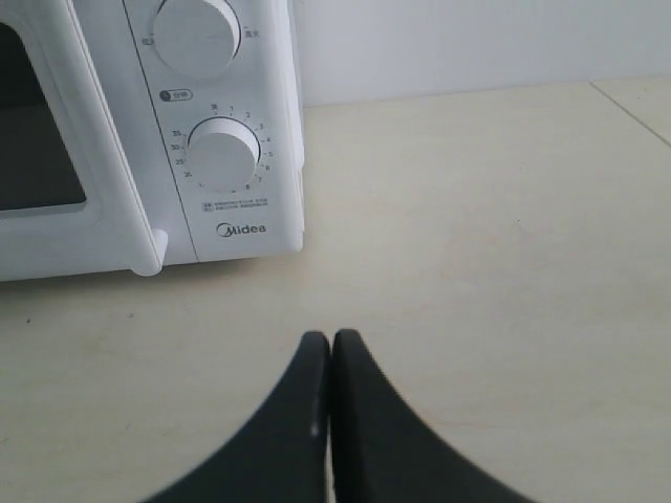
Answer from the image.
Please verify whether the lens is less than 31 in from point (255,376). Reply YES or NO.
YES
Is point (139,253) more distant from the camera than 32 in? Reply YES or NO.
NO
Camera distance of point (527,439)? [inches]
11.0
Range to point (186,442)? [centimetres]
29.2
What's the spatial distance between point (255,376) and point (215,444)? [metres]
0.048
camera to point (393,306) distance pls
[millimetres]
367
